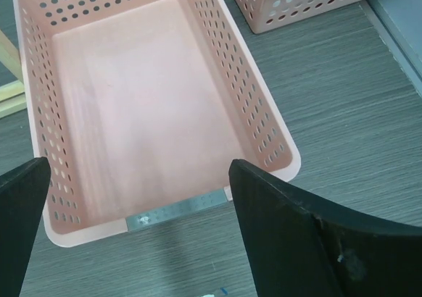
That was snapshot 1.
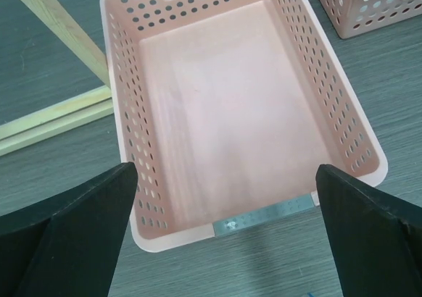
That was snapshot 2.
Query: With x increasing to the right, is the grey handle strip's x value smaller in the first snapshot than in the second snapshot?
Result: Yes
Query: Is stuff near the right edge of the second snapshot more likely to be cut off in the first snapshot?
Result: No
